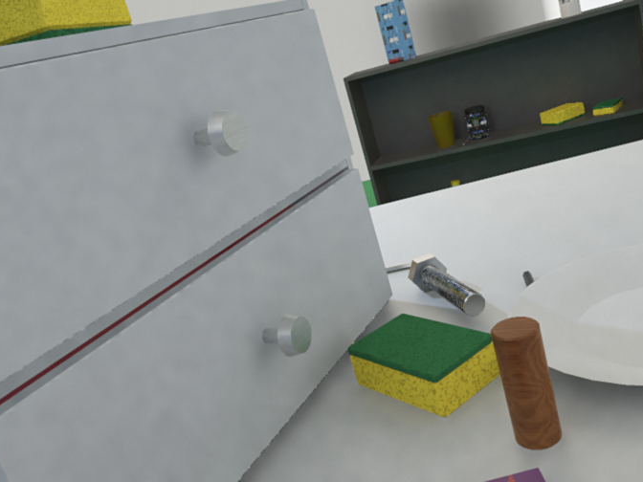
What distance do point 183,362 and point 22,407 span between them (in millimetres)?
99

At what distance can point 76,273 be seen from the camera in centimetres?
32.2

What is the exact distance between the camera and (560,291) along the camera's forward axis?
0.512 metres

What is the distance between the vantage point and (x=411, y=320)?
49.5 cm

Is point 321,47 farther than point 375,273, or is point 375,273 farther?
point 375,273

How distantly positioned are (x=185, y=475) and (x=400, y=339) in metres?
0.176

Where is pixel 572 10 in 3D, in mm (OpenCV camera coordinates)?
(740, -678, 1933)

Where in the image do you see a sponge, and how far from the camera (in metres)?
[24,20], 0.354 metres

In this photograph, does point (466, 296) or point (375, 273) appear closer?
point (466, 296)

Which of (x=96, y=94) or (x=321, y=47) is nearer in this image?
(x=96, y=94)

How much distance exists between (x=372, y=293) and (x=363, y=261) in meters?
0.031

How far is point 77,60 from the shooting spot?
0.335 meters

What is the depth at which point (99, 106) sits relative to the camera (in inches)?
13.54

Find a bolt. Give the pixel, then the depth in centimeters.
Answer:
(445, 284), 56.5 centimeters

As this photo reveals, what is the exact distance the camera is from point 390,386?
456mm

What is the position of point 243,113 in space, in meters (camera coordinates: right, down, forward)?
(-0.052, -0.085, 0.445)

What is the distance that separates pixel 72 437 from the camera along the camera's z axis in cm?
31.1

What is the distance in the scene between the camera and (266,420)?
43.4 centimetres

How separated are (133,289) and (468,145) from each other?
73.88 inches
